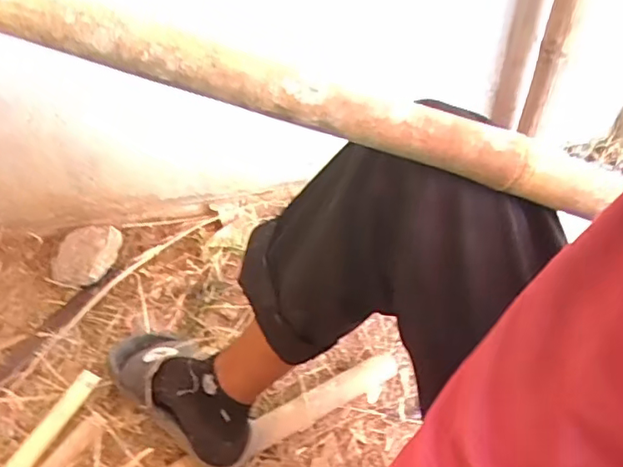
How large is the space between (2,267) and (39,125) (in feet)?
0.801

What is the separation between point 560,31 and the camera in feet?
2.671

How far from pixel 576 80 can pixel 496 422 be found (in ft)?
2.564

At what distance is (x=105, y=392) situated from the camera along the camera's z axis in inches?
30.38

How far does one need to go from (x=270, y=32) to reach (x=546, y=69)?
0.572m

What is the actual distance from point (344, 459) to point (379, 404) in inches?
3.53

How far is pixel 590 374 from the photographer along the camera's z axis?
250mm

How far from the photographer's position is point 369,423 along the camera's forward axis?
76.8cm

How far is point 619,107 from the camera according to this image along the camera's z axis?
104.9 centimetres

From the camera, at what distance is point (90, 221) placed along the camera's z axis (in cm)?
93.6

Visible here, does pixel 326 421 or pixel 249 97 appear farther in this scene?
pixel 326 421

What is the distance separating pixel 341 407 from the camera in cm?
76.8

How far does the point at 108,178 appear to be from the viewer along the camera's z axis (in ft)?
3.000

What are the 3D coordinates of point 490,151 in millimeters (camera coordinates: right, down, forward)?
(122, -56, 385)

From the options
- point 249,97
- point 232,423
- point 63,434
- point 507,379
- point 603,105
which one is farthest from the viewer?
point 603,105

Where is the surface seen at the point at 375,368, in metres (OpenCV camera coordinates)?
(0.090, 0.189, 0.802)

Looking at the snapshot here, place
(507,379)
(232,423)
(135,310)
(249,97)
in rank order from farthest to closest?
(135,310) > (232,423) > (249,97) > (507,379)

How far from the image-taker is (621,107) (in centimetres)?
105.1

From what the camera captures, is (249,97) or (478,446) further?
(249,97)

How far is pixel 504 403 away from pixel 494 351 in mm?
26

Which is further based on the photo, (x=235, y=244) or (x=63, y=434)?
(x=235, y=244)

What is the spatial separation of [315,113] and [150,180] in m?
0.610

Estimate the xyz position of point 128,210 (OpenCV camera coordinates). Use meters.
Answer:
(-0.302, -0.038, 0.954)
